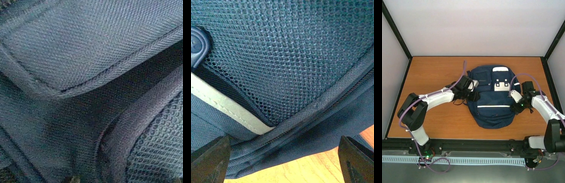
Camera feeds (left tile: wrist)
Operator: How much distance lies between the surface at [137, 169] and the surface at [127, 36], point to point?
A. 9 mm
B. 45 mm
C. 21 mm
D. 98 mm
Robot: B
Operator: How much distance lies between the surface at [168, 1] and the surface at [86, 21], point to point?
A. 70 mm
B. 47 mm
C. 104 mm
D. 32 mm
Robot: D
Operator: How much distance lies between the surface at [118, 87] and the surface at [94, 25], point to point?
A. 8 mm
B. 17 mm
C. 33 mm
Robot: C
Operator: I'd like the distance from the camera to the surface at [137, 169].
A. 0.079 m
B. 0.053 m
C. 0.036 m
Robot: A
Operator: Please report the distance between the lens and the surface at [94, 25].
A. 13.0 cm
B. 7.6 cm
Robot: B
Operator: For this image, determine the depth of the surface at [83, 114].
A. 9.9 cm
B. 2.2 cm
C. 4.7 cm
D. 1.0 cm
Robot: A
